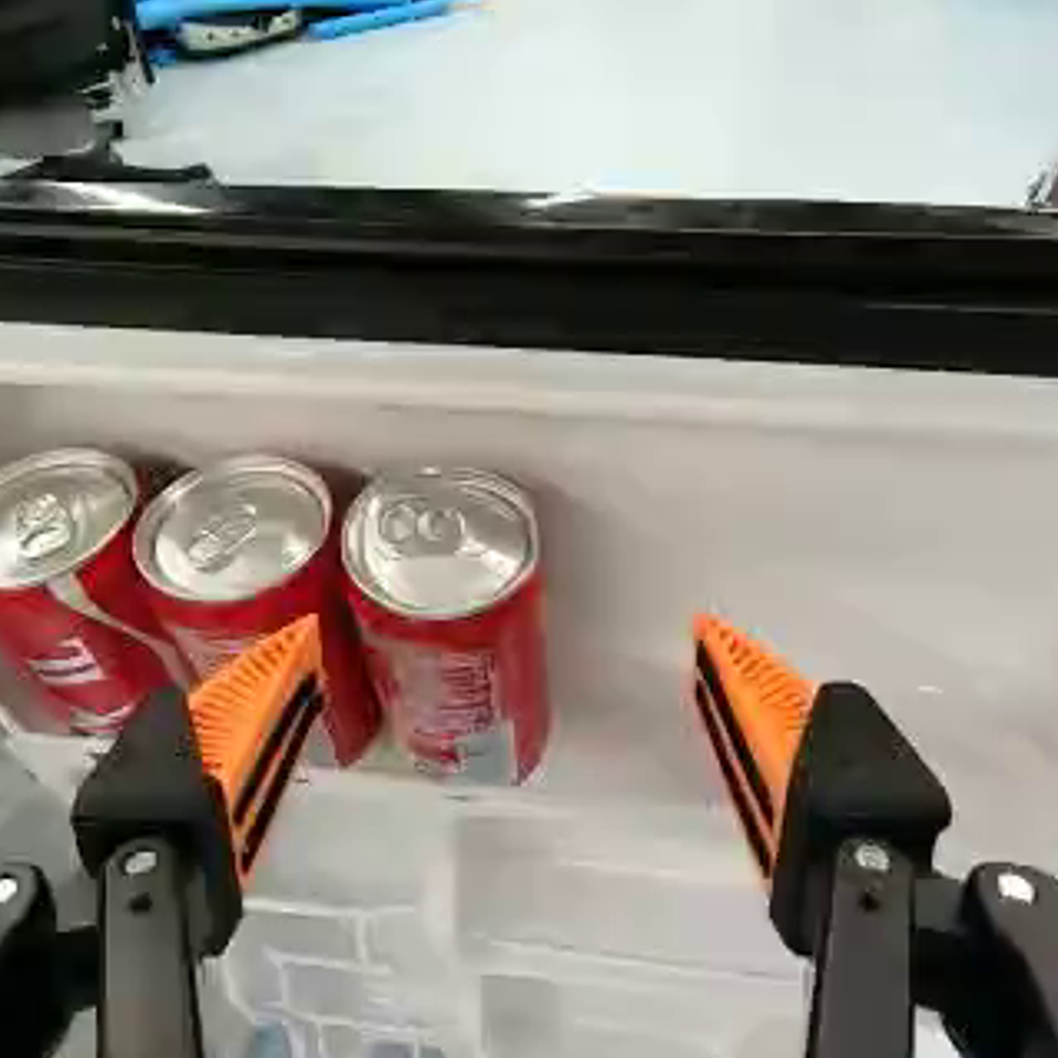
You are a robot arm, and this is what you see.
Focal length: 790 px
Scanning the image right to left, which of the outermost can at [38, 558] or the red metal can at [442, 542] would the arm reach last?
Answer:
The outermost can.
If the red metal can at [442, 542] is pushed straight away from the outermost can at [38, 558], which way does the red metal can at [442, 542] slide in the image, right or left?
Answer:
Right.
